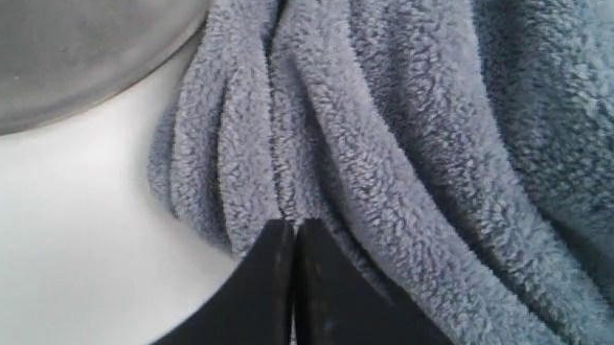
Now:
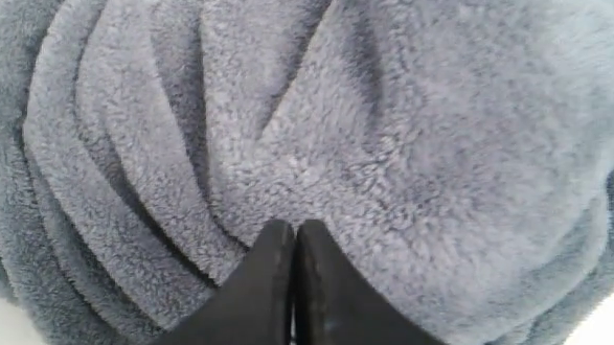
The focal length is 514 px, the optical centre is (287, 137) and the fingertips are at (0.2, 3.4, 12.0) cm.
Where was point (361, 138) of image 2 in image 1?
out of view
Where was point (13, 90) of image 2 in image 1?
out of view
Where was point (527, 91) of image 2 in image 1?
out of view
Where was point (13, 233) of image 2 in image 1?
[246, 147]
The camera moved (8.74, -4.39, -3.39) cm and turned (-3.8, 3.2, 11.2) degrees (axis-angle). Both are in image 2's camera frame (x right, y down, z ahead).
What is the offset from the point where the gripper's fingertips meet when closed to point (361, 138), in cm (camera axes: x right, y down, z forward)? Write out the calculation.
In image 1: out of view, so can't triangulate
Depth ≈ 16.0 cm
Right of the camera = (x - centre x) × depth / focal length = (361 - 287) × 16.0 / 514 = 2.3 cm
Down from the camera = (y - centre y) × depth / focal length = (138 - 137) × 16.0 / 514 = 0.0 cm
From the fingertips = (right, down, depth) - fingertips = (2.3, 0.0, 16.0) - (0.2, 3.4, 12.0) = (2.1, -3.4, 4.0) cm
Is that point where the fingertips would close? no
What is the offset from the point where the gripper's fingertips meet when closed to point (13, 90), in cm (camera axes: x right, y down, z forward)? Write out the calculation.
In image 1: out of view, so can't triangulate
Depth ≈ 22.0 cm
Right of the camera = (x - centre x) × depth / focal length = (13 - 287) × 22.0 / 514 = -11.7 cm
Down from the camera = (y - centre y) × depth / focal length = (90 - 137) × 22.0 / 514 = -2.0 cm
From the fingertips = (right, down, depth) - fingertips = (-11.7, -2.0, 22.0) - (0.2, 3.4, 12.0) = (-11.9, -5.4, 10.0) cm
Is that point where the fingertips would close? no
